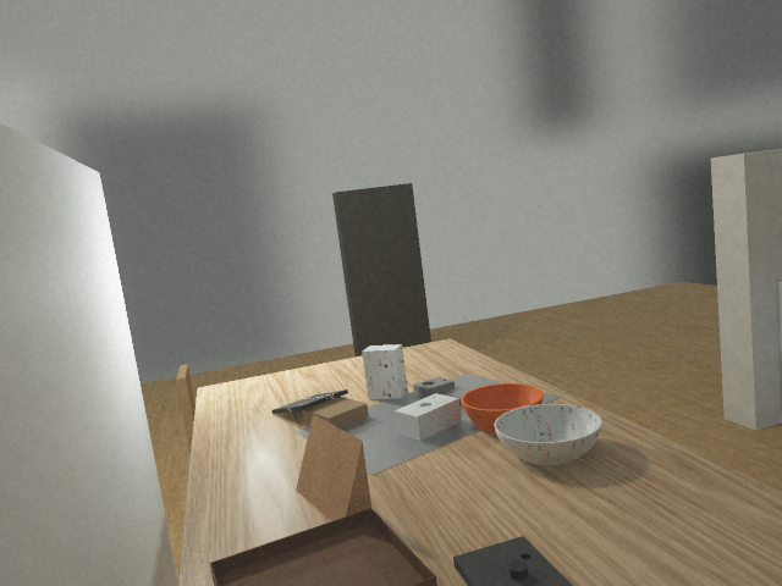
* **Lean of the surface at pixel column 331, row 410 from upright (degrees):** 88°
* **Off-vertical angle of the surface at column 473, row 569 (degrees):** 89°
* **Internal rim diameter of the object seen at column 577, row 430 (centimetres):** 14.1 cm
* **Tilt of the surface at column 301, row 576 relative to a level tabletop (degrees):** 0°
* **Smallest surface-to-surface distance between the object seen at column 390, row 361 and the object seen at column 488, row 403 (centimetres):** 17.7 cm
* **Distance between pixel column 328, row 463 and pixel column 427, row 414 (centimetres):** 22.8 cm
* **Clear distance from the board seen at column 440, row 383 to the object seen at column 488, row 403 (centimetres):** 14.6 cm
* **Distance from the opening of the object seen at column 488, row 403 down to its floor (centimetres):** 3.8 cm
